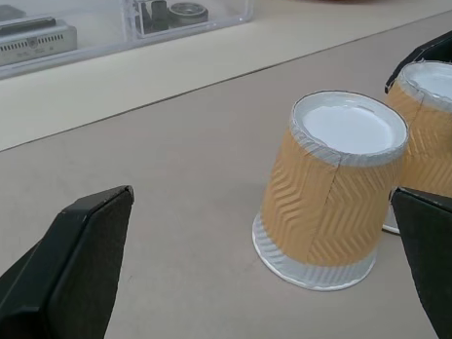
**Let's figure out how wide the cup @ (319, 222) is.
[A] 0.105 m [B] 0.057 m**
[B]

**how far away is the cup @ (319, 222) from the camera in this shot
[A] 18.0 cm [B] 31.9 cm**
[A]

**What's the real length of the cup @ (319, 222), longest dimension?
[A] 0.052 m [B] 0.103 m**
[B]

